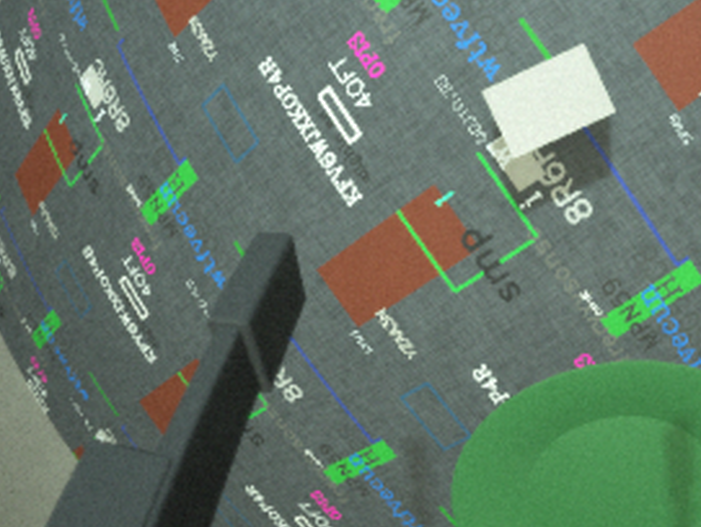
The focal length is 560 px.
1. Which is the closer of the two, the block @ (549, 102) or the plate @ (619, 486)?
block
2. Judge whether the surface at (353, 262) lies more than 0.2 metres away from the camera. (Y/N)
Y
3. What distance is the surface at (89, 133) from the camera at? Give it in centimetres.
36
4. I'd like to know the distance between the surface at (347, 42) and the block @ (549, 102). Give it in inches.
5
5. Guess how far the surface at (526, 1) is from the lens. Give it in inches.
9
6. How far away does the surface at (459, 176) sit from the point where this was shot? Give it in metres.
0.26
